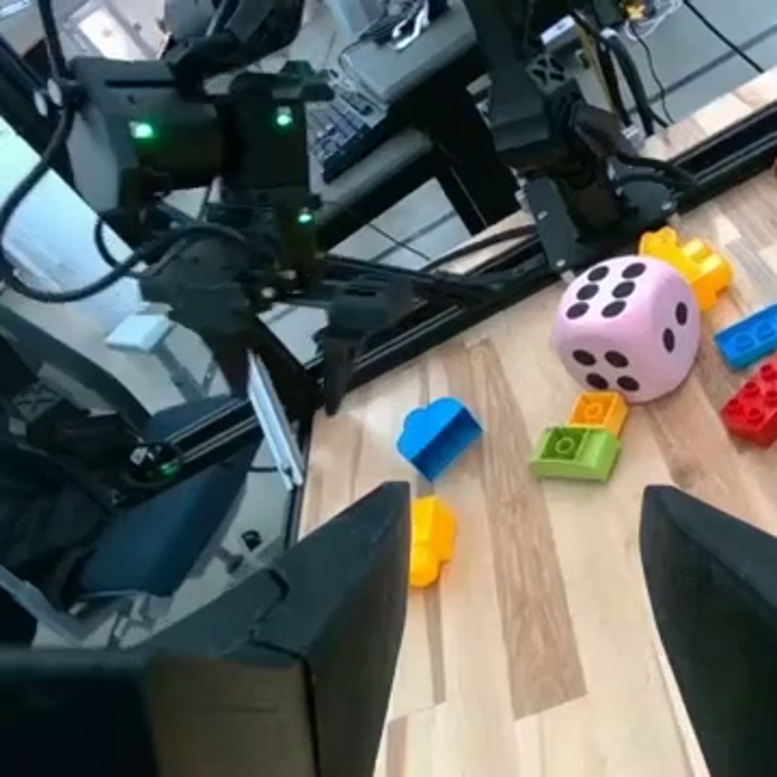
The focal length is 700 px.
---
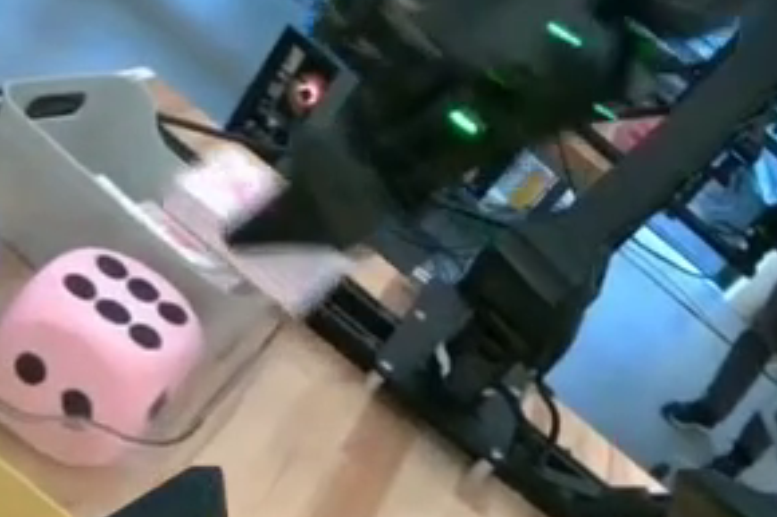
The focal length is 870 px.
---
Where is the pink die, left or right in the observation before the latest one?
Right
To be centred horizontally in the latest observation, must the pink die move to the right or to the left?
Right
